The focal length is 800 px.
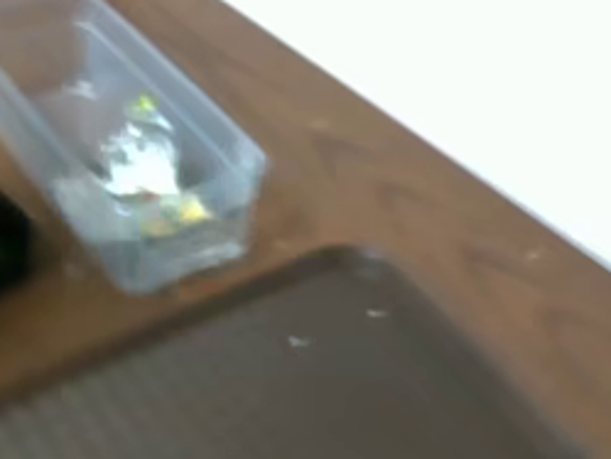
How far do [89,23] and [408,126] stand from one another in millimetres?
335

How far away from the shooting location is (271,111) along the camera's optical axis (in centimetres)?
85.6

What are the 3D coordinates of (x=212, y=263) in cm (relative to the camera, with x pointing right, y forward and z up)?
(-7.5, 66.5, -3.0)

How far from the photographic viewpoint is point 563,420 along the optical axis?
23.23 inches

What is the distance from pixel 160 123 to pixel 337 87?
0.295 meters

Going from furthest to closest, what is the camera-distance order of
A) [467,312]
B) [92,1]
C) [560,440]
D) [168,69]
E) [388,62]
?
[388,62] → [92,1] → [168,69] → [467,312] → [560,440]

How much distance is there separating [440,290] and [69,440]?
1.066 feet

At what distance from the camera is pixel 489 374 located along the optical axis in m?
0.610

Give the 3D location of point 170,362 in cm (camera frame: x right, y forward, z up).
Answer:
(-9.8, 59.0, -9.9)

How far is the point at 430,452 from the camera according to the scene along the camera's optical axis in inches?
21.80

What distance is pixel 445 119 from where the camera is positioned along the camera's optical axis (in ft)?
2.709

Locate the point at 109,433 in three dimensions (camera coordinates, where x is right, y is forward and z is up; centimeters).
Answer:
(-13.2, 53.9, -13.8)

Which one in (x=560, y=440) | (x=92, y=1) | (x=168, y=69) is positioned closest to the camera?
(x=560, y=440)

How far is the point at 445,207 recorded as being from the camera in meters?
0.771

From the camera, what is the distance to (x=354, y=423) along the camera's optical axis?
1.854ft

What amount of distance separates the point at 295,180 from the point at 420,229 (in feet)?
0.422

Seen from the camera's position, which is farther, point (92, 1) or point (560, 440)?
point (92, 1)

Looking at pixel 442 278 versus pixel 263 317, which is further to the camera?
pixel 442 278

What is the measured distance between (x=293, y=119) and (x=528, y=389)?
15.25 inches

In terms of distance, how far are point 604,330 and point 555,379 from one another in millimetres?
83

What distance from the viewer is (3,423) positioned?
1.759 feet

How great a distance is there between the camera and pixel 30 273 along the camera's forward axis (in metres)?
0.644
